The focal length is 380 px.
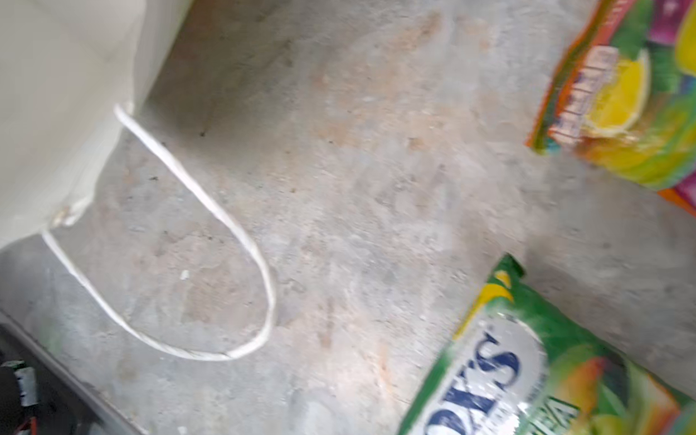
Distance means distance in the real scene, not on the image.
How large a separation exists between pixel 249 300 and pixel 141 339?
12.0 cm

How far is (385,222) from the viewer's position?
220 mm

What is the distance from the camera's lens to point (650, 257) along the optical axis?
15.1 centimetres

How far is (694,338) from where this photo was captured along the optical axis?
14.0 cm

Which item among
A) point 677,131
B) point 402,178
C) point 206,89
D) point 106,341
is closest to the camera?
point 677,131

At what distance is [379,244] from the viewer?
221 millimetres

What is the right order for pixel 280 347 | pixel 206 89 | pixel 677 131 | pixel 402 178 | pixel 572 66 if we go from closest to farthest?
pixel 677 131 → pixel 572 66 → pixel 402 178 → pixel 280 347 → pixel 206 89

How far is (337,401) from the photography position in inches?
8.73

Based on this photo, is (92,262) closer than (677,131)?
No

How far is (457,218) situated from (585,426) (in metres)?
0.11

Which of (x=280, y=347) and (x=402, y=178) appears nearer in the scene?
(x=402, y=178)

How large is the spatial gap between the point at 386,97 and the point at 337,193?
0.06 m

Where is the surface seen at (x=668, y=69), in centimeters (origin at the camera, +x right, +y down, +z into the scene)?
(11.6, -5.0, 12.9)

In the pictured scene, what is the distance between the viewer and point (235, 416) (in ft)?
0.86

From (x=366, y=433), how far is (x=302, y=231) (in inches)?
4.85

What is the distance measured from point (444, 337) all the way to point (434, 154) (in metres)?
0.09

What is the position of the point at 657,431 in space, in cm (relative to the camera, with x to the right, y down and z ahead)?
(11.7, 7.5, 12.2)

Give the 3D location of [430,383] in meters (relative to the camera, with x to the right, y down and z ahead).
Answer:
(0.039, 0.074, 0.167)

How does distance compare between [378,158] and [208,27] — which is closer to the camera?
[378,158]

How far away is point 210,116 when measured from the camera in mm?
309

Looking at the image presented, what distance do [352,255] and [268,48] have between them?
15.4cm

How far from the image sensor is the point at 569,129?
15.2cm

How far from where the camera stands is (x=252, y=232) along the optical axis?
0.27 m
